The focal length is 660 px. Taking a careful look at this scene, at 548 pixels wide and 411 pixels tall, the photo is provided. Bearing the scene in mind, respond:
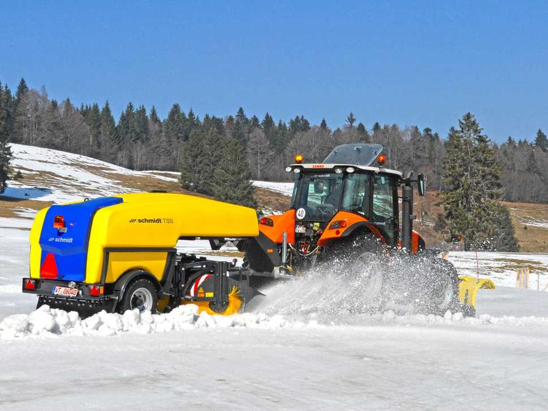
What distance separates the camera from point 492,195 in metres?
52.1

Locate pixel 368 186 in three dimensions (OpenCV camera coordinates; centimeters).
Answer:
(148, -29, 1040)

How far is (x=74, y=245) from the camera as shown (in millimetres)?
7501

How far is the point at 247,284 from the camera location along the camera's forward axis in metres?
9.01

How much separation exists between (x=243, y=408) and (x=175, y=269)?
454cm

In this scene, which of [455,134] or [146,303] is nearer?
[146,303]

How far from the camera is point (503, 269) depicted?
32.1 meters

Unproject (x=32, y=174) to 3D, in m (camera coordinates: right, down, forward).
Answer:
(-29.04, -3.74, 79.80)

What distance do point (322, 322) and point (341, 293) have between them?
3.66ft

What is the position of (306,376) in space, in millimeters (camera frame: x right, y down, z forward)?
(259, 1347, 5243)

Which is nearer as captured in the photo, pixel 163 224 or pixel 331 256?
pixel 163 224

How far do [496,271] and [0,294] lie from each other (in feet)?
80.6

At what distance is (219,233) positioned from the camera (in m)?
8.60

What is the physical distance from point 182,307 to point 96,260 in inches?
45.2

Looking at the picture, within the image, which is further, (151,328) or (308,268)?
(308,268)

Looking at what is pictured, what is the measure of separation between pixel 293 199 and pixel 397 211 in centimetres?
177

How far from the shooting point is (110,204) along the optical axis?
761cm

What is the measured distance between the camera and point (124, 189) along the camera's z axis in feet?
249

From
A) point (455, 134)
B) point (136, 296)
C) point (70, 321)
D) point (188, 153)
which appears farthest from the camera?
point (188, 153)

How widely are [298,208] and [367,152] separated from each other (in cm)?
143

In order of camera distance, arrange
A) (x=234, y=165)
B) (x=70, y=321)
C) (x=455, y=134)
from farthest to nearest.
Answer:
1. (x=234, y=165)
2. (x=455, y=134)
3. (x=70, y=321)

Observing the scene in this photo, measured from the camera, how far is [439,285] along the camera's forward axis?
11013 mm

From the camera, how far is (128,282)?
24.8 feet
